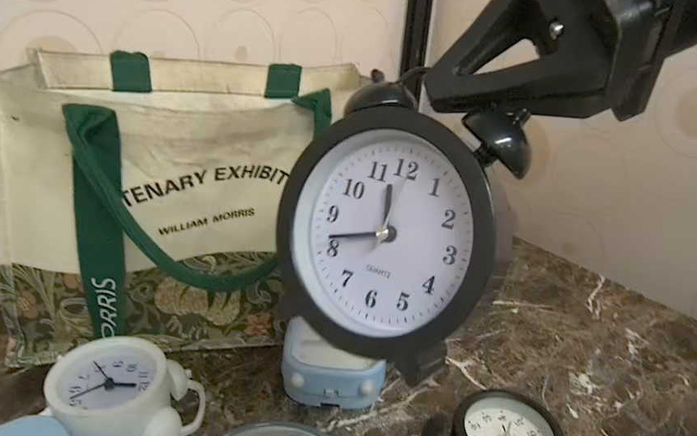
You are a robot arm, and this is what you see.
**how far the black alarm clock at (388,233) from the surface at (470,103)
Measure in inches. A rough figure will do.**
Close to 3 inches.

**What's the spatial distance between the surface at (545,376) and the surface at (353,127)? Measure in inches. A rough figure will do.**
I get 15 inches.

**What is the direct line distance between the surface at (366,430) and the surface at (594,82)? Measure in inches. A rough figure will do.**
The distance is about 13 inches.

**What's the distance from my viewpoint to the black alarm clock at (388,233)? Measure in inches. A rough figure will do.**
Close to 10 inches.

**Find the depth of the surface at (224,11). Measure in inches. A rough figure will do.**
Looks like 26 inches.

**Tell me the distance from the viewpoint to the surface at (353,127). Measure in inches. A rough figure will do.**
It's 9 inches away.

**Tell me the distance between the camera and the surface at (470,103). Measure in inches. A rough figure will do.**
I'd say 10 inches.

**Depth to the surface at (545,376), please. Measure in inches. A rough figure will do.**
21 inches or so.

